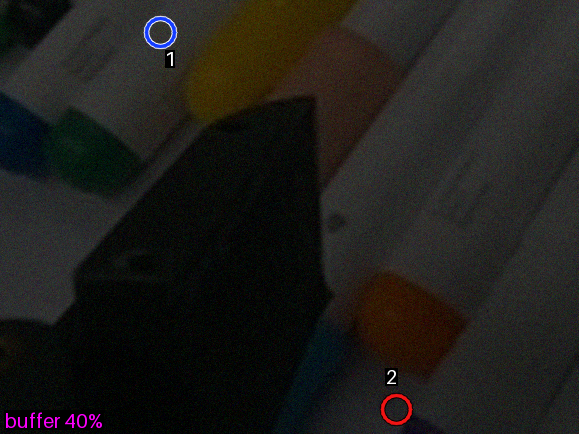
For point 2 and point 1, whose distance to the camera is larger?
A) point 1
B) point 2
A) point 1
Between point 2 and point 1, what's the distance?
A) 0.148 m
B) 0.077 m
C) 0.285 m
B) 0.077 m
